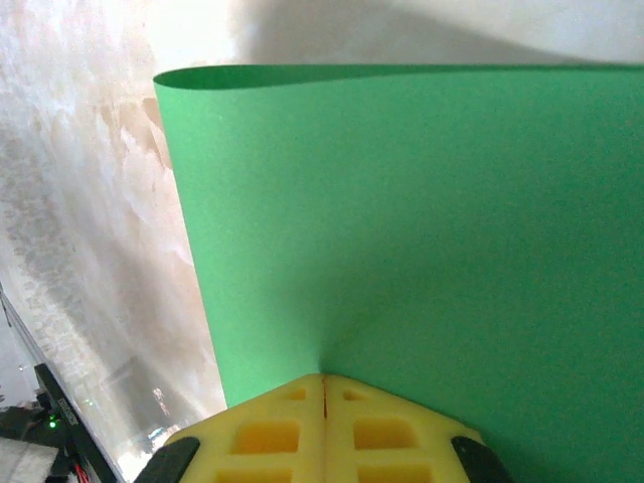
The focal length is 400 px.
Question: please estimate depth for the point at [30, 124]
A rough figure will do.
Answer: Maybe 8 inches.

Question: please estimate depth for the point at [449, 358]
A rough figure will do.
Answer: Maybe 3 inches.

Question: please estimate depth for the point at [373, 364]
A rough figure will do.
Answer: Maybe 3 inches.

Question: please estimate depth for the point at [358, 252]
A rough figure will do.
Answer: Maybe 3 inches.

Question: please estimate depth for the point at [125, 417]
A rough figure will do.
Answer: Maybe 10 inches.

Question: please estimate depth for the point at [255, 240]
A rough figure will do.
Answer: Maybe 4 inches.

